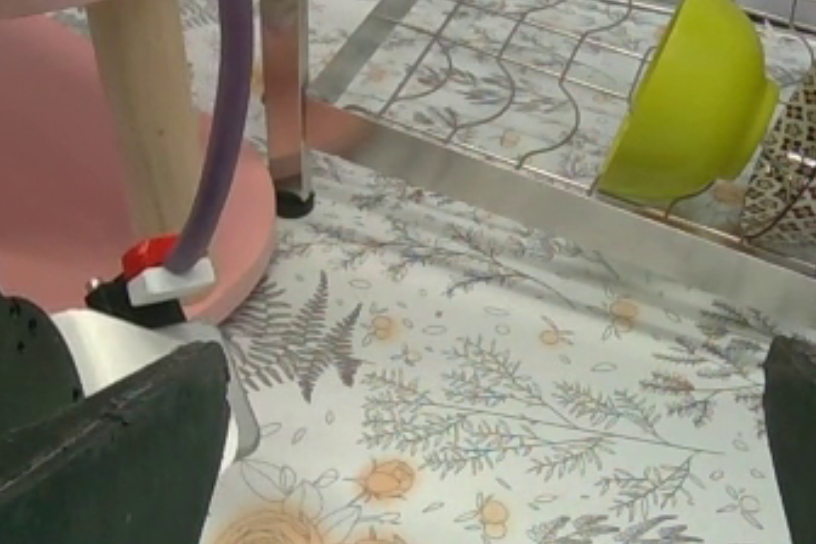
Compute the real length of the green bowl at [705, 100].

95 mm

